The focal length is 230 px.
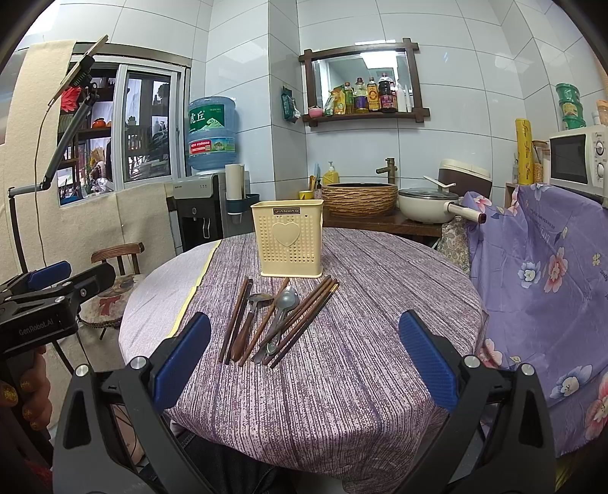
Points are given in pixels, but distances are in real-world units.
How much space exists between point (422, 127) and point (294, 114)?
2.427 feet

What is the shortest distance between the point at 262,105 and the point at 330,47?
712 mm

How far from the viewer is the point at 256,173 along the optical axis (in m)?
1.19

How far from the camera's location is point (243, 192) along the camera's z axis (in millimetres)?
1040

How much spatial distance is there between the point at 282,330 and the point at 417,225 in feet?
2.58

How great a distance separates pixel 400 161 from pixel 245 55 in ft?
3.65

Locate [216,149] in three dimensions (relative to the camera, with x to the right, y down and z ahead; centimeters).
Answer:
(-42.4, -47.3, 101.5)

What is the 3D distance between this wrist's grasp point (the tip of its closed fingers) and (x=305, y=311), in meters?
0.25

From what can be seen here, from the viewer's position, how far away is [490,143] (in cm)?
93.2

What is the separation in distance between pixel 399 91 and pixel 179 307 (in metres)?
1.40

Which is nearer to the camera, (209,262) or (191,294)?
(191,294)

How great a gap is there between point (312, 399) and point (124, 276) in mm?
936

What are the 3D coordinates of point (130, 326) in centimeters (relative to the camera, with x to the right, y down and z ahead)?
(-30.3, 14.1, 30.9)

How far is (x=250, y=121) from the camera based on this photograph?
1106 mm

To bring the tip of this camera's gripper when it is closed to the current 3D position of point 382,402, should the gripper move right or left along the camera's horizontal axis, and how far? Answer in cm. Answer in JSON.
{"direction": "right", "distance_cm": 8.0}

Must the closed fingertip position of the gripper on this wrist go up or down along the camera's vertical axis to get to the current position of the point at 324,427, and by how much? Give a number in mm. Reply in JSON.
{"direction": "down", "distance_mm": 134}

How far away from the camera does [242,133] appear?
1152mm

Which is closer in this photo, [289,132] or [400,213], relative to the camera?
[400,213]

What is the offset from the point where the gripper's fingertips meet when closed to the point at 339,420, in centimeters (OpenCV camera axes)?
(3.4, 13.1, 4.7)

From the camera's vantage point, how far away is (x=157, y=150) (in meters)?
1.05

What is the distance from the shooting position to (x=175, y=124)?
1.07 metres

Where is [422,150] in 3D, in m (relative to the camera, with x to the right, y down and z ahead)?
(0.692, -0.555, 1.146)

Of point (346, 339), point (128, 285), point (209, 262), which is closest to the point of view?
point (346, 339)

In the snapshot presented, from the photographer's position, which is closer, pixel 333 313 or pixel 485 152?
pixel 333 313

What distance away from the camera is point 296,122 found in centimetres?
129.2

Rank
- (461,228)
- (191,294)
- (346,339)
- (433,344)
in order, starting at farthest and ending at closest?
1. (461,228)
2. (191,294)
3. (346,339)
4. (433,344)

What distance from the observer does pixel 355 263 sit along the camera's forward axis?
0.55 m
